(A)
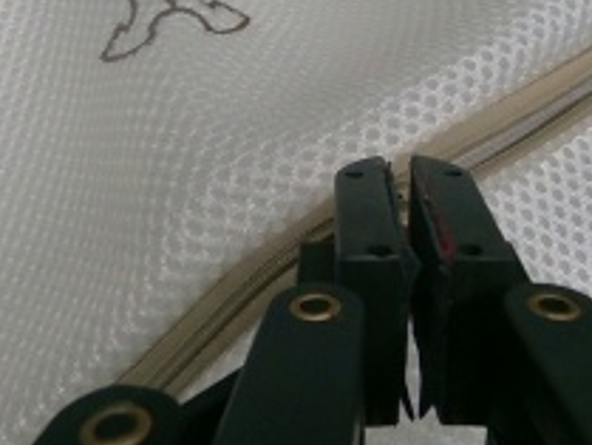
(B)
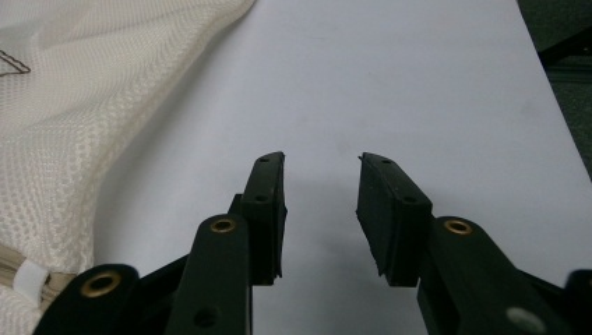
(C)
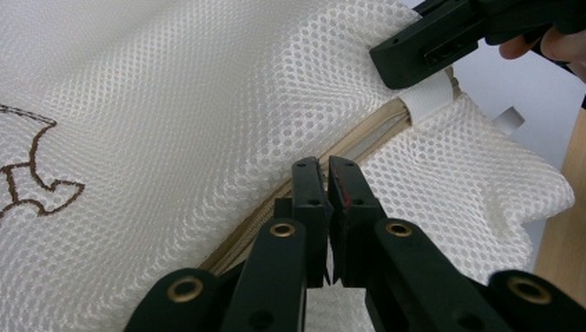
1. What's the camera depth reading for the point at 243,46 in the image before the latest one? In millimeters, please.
226 mm, roughly.
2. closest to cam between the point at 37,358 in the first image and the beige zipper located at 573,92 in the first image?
That's the point at 37,358 in the first image.
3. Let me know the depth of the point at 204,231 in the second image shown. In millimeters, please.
Roughly 72 mm from the viewpoint.
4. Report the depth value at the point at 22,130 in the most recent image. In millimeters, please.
The depth is 151 mm.
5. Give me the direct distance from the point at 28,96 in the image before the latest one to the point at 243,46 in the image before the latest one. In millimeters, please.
approx 167 mm
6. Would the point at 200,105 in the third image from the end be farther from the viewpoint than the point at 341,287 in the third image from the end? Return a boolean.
True
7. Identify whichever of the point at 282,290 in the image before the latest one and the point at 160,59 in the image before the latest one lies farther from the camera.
The point at 160,59 in the image before the latest one is further away.
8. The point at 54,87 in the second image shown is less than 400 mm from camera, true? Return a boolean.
True
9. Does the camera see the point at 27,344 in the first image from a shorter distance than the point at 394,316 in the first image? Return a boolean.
False
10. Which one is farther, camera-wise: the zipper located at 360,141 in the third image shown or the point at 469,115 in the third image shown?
The point at 469,115 in the third image shown lies farther out.
